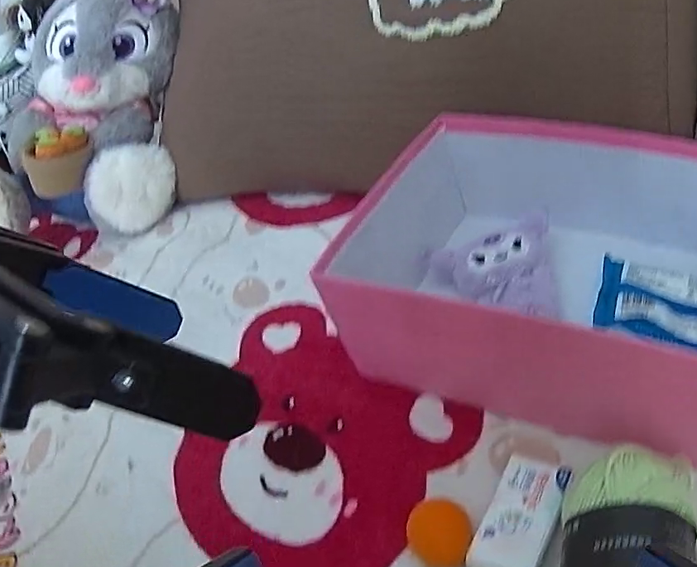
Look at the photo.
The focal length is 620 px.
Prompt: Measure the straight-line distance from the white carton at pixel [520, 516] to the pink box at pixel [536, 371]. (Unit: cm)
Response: 8.8 cm.

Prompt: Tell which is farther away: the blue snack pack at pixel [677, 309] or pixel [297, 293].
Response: Pixel [297, 293].

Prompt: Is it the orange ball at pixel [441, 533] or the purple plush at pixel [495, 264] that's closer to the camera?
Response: The orange ball.

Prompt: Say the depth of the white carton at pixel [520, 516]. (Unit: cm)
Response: 33.4 cm.

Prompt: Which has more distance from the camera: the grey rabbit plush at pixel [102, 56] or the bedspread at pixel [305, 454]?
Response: The grey rabbit plush.

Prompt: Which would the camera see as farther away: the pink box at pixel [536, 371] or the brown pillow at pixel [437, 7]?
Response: The brown pillow.

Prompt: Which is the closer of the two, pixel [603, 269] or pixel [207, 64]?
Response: Pixel [603, 269].

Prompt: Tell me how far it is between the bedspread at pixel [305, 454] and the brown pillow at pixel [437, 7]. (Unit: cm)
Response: 38.0 cm.

